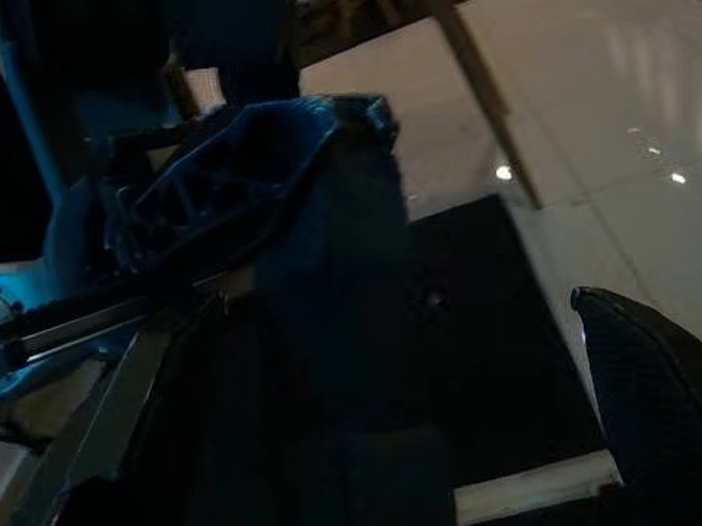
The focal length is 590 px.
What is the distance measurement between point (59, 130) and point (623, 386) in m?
0.16

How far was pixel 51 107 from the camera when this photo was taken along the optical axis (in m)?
0.17

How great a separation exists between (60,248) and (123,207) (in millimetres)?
37

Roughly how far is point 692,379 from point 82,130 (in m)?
0.17

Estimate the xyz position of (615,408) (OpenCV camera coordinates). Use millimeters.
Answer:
(41, 23, 94)

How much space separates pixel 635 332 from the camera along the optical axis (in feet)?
0.29

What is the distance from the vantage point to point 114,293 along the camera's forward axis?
16.1cm

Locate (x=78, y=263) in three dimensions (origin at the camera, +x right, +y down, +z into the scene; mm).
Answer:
(-75, 0, 163)

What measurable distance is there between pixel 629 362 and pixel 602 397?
0.01 metres

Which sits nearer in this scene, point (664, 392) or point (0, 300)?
point (664, 392)

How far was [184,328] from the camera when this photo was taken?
0.292 ft

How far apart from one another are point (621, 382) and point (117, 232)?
11.4 centimetres

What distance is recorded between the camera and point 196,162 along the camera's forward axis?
126 mm

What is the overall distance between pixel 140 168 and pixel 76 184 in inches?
1.02

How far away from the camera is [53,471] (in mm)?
68

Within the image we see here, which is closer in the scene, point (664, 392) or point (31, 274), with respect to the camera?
point (664, 392)

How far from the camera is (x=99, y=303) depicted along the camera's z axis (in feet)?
0.54

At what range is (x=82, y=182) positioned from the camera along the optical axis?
155mm

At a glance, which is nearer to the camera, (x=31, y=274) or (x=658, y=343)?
(x=658, y=343)

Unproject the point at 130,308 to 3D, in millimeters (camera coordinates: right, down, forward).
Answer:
(-59, 12, 161)

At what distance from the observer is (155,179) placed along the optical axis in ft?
0.45
